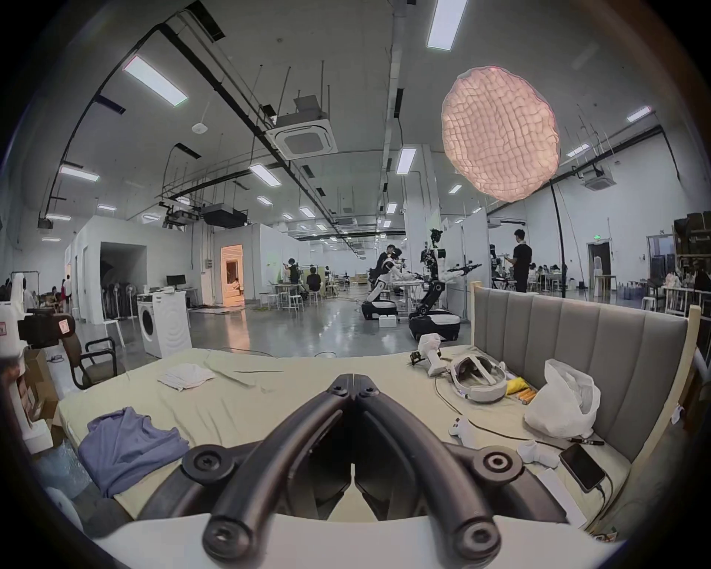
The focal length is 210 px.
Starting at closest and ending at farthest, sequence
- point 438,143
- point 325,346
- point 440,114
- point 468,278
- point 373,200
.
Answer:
point 325,346 < point 468,278 < point 440,114 < point 438,143 < point 373,200

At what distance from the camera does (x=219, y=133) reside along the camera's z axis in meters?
4.09

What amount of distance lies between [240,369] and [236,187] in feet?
27.68

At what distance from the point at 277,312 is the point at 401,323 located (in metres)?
3.55

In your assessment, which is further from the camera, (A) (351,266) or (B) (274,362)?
(A) (351,266)

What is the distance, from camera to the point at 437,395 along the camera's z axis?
2.254 ft

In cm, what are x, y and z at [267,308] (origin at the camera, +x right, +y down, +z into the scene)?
(-282.0, 75.8, 636.8)

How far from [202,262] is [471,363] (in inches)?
338.80

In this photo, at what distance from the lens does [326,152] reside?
338.4 centimetres

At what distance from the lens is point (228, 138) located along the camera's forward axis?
4.43m

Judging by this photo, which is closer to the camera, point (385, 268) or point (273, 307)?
point (385, 268)

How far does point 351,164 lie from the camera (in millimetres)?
7001

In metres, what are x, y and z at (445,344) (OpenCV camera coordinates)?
(1.183, 0.781, 2.533)

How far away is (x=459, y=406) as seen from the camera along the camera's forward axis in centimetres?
58.9

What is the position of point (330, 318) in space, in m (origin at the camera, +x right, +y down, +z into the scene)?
(-0.581, 0.756, 4.729)

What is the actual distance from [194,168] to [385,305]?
8002 mm

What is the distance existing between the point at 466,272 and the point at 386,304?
1.96 metres

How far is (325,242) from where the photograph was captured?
7953 mm

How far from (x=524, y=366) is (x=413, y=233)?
6.00 meters

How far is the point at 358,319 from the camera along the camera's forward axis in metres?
4.40

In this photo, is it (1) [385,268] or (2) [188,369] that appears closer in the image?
(2) [188,369]

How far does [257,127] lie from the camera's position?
9.062ft

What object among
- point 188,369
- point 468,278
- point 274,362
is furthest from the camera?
point 468,278
